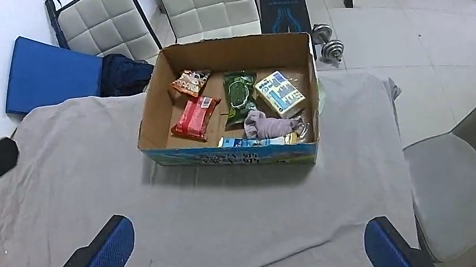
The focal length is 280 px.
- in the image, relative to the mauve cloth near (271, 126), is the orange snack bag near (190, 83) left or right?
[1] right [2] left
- 2
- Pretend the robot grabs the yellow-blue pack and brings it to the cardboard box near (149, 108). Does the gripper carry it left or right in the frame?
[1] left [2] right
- 1
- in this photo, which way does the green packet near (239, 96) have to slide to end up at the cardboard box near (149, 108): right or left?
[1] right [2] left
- 2
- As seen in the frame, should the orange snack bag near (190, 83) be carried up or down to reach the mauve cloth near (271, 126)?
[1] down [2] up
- 1
